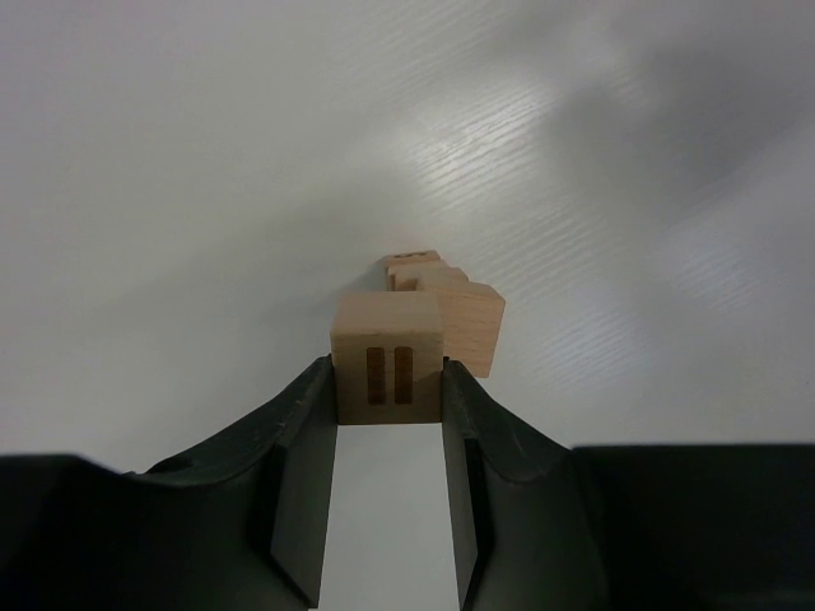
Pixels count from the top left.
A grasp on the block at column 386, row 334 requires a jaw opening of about 30 millimetres.
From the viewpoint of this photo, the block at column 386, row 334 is 133 millimetres away.
